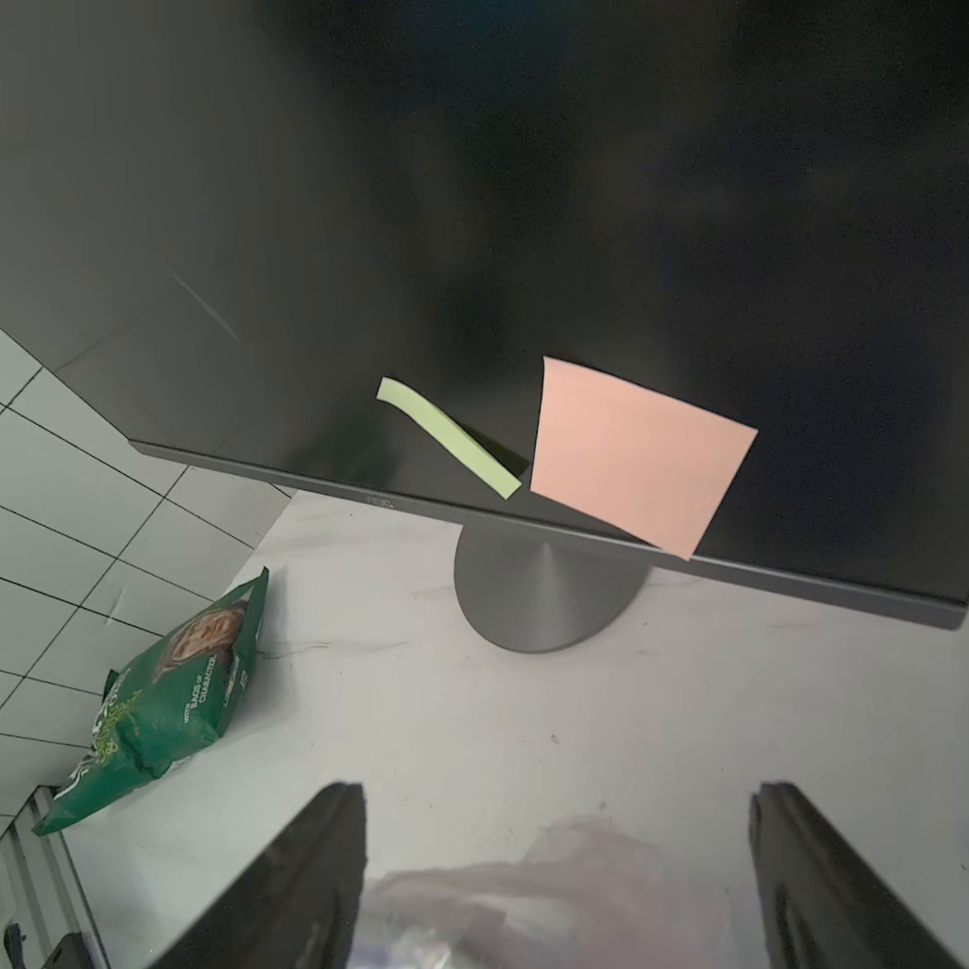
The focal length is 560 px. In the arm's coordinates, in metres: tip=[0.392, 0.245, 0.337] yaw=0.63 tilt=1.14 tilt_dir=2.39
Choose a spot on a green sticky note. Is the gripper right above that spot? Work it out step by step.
Green sticky note: pixel (396, 394)
Going straight down, the gripper lands at: (763, 902)
Error right in the image ~ -0.100 m
Error up in the image ~ 0.170 m
Image right, in the arm's axes = (cos(yaw), sin(yaw)) = (cos(0.63), sin(0.63)) = (0.808, 0.589)
Image up, in the arm's axes = (-sin(yaw), cos(yaw)) = (-0.589, 0.808)
Move = error right * image right + error up * image up = -0.100 * (0.808, 0.589) + 0.170 * (-0.589, 0.808) = (-0.181, 0.078) m
Target = tip + move = (0.392, 0.245) + (-0.181, 0.078) = (0.211, 0.323) m
Distance to move = sqrt((-0.181)**2 + 0.078**2) = 0.197 m
Lined up (within 0.02 m)? 0.197 >= 0.02, so no
